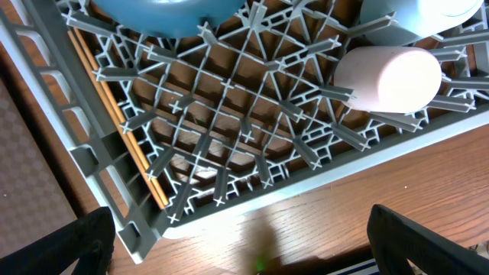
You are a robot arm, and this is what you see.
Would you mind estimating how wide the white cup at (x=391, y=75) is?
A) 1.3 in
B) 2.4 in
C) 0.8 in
B
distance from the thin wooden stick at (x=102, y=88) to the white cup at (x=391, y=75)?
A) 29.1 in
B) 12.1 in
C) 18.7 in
B
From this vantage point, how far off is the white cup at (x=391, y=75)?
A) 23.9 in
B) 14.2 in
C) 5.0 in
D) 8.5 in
D
